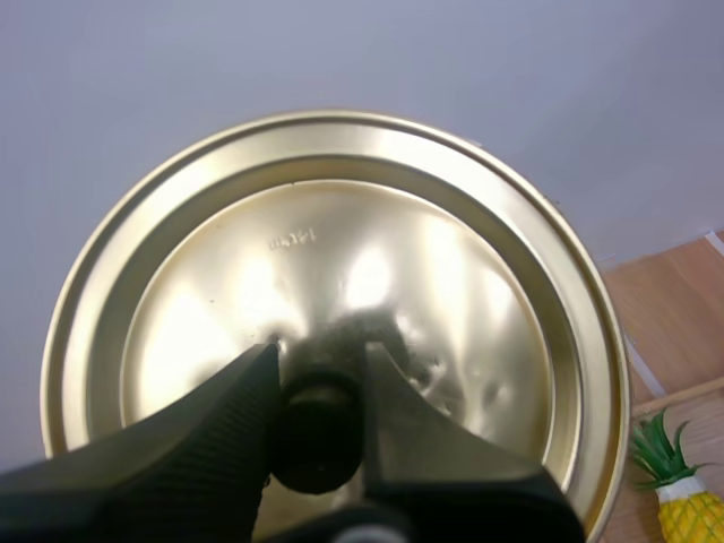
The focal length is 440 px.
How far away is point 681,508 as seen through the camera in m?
0.33

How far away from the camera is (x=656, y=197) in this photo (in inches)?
16.75

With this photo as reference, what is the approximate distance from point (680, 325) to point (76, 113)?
55.8cm

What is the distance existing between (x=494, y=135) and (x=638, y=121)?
12.5cm

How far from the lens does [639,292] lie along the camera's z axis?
496mm

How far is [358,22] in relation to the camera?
210 mm

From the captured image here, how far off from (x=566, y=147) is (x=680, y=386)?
283 mm

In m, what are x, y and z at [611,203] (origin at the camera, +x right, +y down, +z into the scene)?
(0.226, -0.063, 0.410)

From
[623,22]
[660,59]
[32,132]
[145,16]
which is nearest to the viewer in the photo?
[145,16]

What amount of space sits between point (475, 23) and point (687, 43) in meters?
0.16

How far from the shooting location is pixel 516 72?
26.0cm

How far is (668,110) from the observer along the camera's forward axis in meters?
0.33

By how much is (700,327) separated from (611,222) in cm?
15.6

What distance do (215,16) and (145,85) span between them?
0.167ft

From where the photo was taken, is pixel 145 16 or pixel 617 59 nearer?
pixel 145 16

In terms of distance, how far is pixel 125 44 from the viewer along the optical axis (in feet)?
0.66

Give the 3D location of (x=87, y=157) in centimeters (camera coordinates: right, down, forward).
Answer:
(-15.5, -6.2, 23.9)

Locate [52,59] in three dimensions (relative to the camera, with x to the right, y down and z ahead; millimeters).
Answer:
(-148, -98, 203)

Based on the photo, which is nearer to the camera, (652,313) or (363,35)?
(363,35)

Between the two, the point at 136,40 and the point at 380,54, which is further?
the point at 380,54

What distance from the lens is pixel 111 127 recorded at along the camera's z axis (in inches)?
9.05

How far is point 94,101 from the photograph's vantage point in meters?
0.22

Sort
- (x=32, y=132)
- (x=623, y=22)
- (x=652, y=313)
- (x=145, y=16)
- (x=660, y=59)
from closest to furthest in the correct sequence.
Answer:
(x=145, y=16)
(x=32, y=132)
(x=623, y=22)
(x=660, y=59)
(x=652, y=313)
